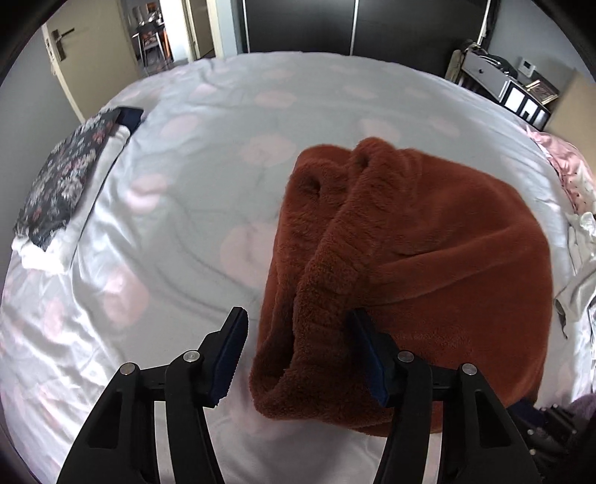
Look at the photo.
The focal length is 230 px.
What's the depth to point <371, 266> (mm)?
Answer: 104
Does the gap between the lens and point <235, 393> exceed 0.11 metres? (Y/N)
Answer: Y
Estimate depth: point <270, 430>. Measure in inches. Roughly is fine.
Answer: 6
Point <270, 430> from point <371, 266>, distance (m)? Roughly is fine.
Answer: 0.16
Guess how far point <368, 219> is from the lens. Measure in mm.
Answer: 105
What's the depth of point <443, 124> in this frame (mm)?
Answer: 331
